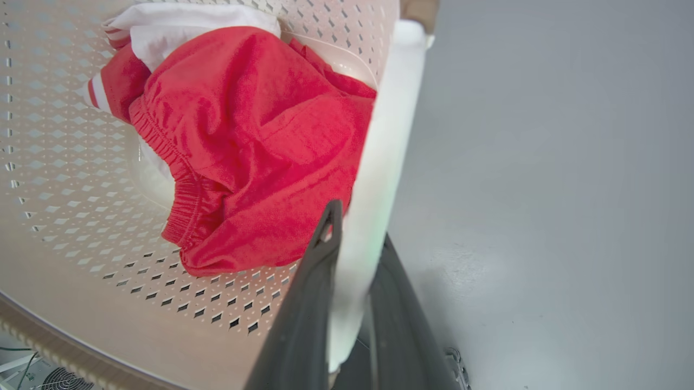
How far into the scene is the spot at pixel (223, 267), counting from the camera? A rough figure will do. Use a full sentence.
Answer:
The camera sees the spot at pixel (223, 267) at a depth of 8 inches.
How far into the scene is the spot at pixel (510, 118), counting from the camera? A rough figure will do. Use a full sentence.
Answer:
The camera sees the spot at pixel (510, 118) at a depth of 13 inches.
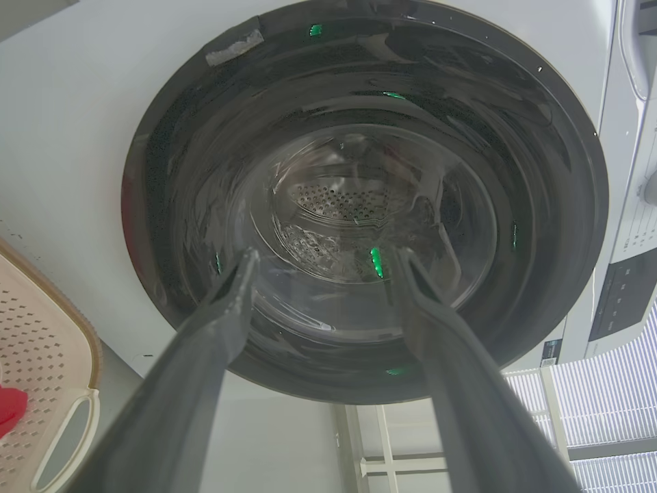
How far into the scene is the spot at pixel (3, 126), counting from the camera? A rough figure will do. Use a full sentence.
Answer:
The camera sees the spot at pixel (3, 126) at a depth of 13 inches.
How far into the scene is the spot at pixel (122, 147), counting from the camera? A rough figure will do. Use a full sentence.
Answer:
The camera sees the spot at pixel (122, 147) at a depth of 13 inches.
